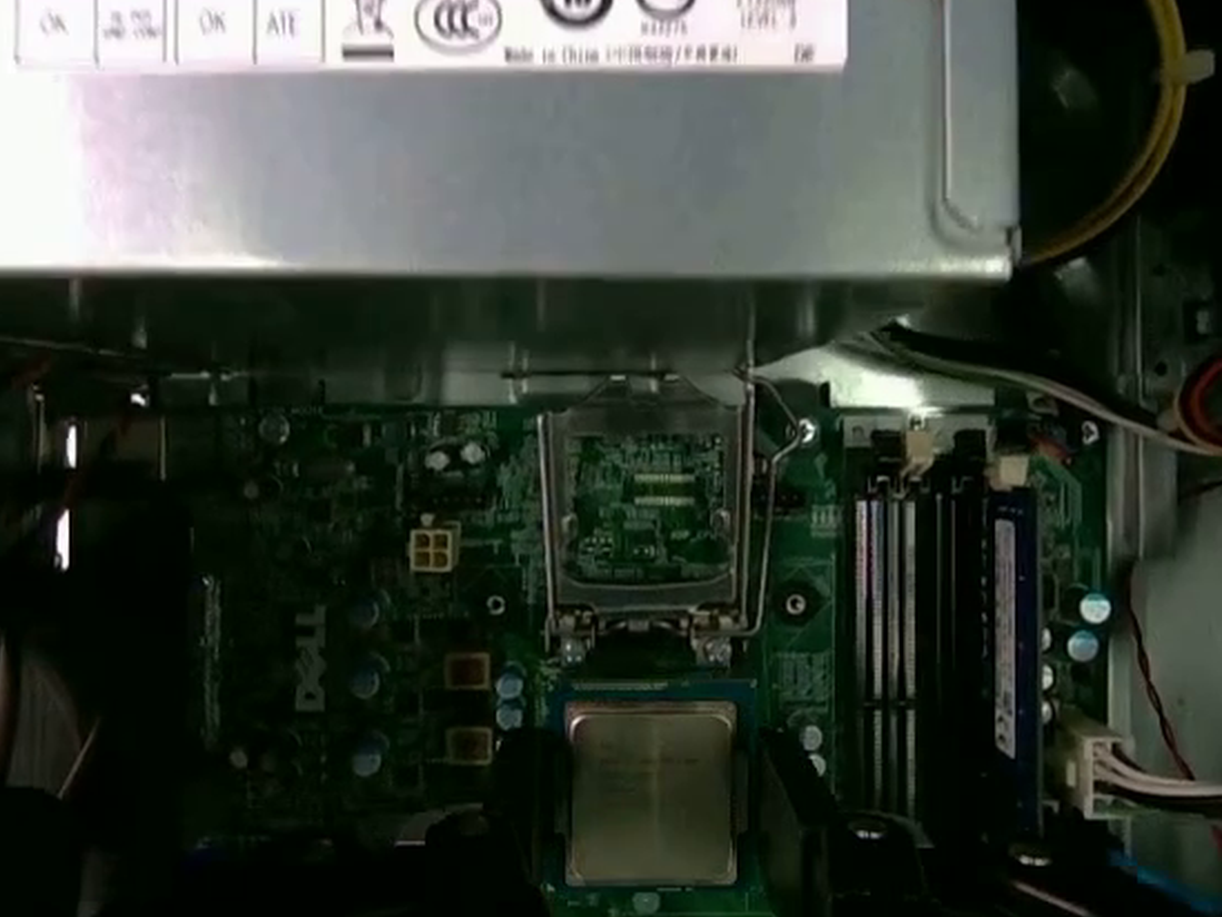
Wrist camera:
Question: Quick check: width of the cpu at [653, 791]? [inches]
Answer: around 1.1in

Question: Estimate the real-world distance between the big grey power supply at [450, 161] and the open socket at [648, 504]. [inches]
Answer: around 6.0in

